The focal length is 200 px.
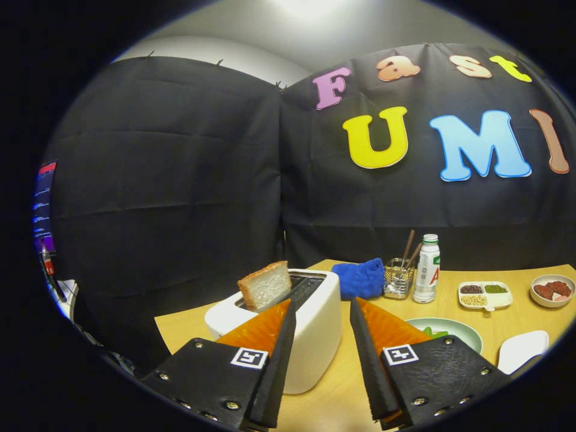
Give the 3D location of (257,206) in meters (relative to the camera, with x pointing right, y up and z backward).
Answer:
(-0.169, 0.062, -1.059)

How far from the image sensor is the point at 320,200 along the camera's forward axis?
945 mm

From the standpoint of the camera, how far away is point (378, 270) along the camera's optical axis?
1.627 ft

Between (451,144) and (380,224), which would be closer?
(451,144)

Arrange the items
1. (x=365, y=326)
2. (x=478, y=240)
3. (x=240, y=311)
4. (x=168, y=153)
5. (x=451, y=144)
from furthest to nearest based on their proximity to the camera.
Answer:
1. (x=168, y=153)
2. (x=451, y=144)
3. (x=478, y=240)
4. (x=240, y=311)
5. (x=365, y=326)

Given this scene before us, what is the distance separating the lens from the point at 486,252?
39.1cm

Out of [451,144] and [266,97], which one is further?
[266,97]

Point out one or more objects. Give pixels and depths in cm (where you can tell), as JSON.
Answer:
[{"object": "pale green plate", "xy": [461, 330], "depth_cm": 18.1}, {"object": "leafy greens", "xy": [435, 332], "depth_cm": 22.4}, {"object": "white toaster", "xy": [305, 327], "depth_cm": 16.2}, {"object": "white tray", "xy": [524, 348]}]

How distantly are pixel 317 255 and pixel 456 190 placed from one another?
741 millimetres

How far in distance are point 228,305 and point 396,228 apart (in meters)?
0.68

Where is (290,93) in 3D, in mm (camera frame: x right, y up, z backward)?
(-30, 973, -1120)

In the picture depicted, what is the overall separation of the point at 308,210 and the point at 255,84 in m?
1.04

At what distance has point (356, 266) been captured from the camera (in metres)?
0.54

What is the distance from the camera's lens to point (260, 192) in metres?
1.07

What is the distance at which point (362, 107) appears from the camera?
75.9 cm

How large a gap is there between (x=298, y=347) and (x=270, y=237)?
0.98 m

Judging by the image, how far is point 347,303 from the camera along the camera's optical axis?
0.44 metres

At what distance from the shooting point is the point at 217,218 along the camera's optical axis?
914mm
